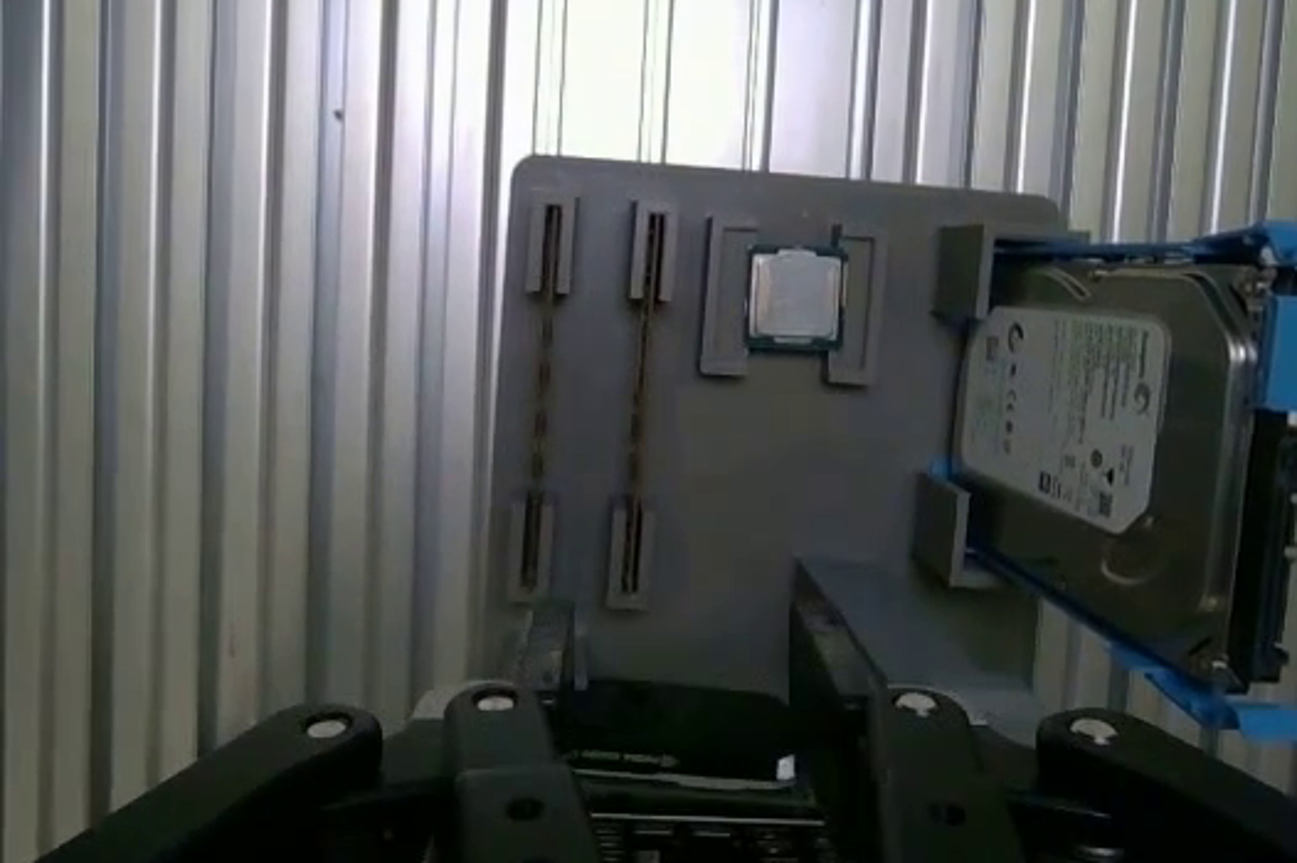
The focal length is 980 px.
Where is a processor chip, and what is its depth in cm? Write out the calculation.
Position in the image: (795, 284)
Edges: (796, 247), (796, 348)
Apparent span = 348 − 247 = 101 px
Real span ≈ 3.6 cm
Depth = focal length × real span ÷ apparent span = 980 × 3.6 ÷ 101 = 34.9 cm
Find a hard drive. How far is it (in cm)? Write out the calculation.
Position in the image: (1135, 482)
Edges: (1125, 643), (1141, 263)
Apparent span = √((1141 − 1125)² + (643 − 263)²) = 380 px
Real span ≈ 10.1 cm
Depth = focal length × real span ÷ apparent span = 980 × 10.1 ÷ 380 = 26.0 cm
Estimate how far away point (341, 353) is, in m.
0.360
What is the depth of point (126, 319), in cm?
35.6
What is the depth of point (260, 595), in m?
0.365
